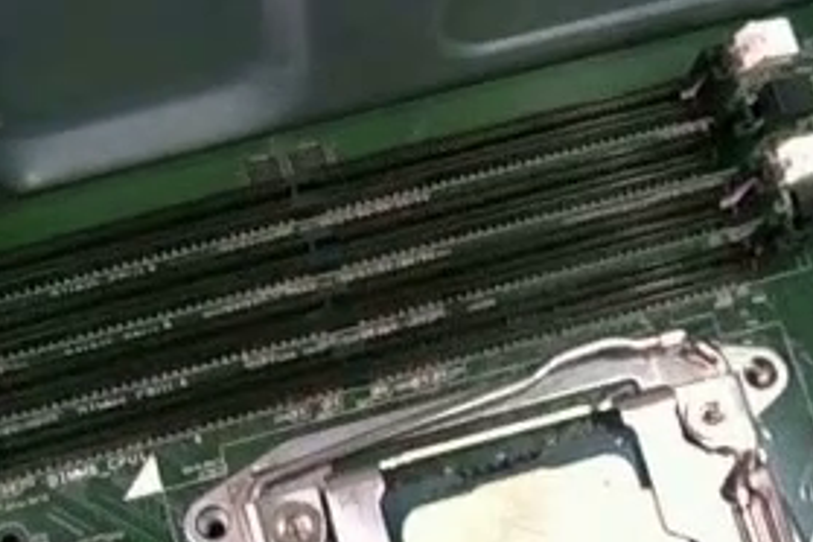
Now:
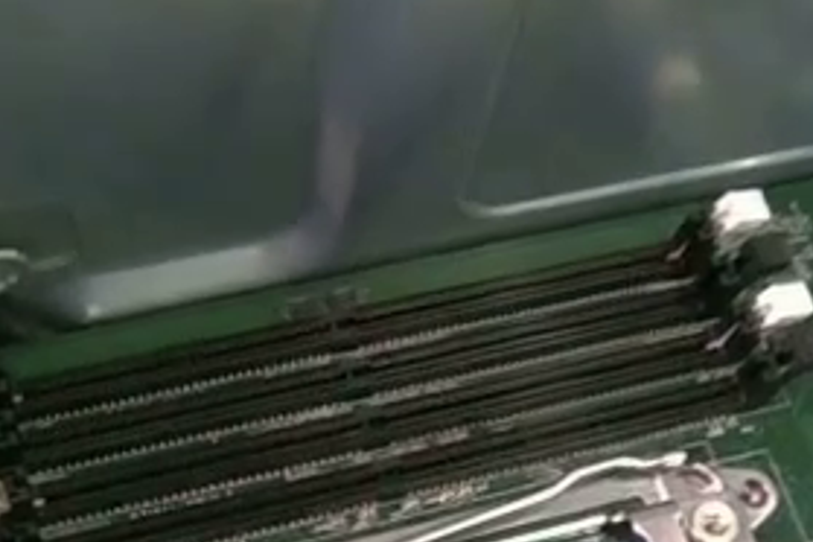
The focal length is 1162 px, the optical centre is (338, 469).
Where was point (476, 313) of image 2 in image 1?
[457, 169]
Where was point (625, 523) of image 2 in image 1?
[613, 411]
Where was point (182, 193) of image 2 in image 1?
[109, 51]
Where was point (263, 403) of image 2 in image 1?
[218, 281]
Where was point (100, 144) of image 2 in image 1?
out of view
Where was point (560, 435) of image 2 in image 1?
[548, 311]
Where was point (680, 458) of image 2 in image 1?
[680, 336]
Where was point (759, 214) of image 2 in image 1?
[785, 47]
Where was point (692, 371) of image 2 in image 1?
[700, 233]
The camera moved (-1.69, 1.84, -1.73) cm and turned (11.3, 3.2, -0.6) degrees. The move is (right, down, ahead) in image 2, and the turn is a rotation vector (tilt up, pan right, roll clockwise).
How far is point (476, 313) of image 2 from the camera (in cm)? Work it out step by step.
Match in image 1: (457, 169)
Lens distortion: small
With the camera's turn undone = (457, 169) rotated by (-11.3, -3.2, 0.6) degrees = (391, 406)
Shift in y = 406 - 313 = 93 px
Pixels from centre = 406 - 469 = -63 px
Depth = (focal length * move down - pixels from centre * move ahead) / shift = (1162 * 1.84 - (-63) * (-1.73)) / 93 = (2138.08 - 108.99) / 93 = 2029.09 / 93 = 21.8 cm
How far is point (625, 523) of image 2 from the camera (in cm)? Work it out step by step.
Match in image 1: (613, 411)
Lens distortion: small
With the camera's turn undone = (613, 411) rotated by (-11.3, -3.2, 0.6) degrees = (547, 643)
Shift in y = 643 - 523 = 120 px
Pixels from centre = 643 - 469 = 174 px
Depth = (focal length * move down - pixels from centre * move ahead) / shift = (1162 * 1.84 - 174 * (-1.73)) / 120 = (2138.08 - (-301.02)) / 120 = 2439.1 / 120 = 20.3 cm
